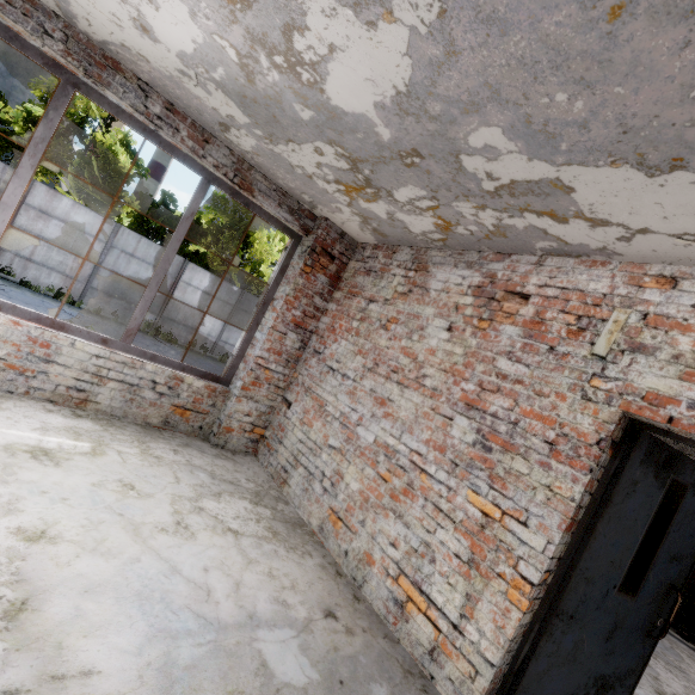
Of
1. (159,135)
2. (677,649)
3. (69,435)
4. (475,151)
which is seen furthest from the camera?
(677,649)

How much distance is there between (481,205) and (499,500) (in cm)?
217

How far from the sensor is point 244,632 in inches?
87.5

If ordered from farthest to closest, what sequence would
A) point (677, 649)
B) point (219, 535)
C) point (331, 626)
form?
1. point (677, 649)
2. point (219, 535)
3. point (331, 626)

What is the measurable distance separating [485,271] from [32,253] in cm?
1768

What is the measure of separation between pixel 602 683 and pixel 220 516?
3.18 m

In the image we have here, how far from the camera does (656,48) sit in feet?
4.51

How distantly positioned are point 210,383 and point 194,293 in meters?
14.9

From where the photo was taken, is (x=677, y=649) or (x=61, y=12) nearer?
(x=61, y=12)

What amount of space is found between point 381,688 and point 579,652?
1.42 metres

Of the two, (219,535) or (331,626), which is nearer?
(331,626)

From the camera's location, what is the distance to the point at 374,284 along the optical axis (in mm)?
4615

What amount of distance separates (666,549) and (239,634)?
3.00m

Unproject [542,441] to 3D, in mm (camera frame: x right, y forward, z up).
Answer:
(1359, 2603, -655)

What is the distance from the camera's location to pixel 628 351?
8.00ft

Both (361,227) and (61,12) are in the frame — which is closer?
(61,12)

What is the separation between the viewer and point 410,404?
11.6 feet

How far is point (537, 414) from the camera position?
2.69 m

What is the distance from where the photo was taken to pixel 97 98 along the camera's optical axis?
3.62 m

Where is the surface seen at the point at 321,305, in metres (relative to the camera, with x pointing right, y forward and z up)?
(-0.34, 5.14, 0.56)

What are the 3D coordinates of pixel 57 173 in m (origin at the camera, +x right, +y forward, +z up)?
(-12.29, 16.79, 7.35)

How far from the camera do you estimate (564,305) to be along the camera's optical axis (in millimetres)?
2860

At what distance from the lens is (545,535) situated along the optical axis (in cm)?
238
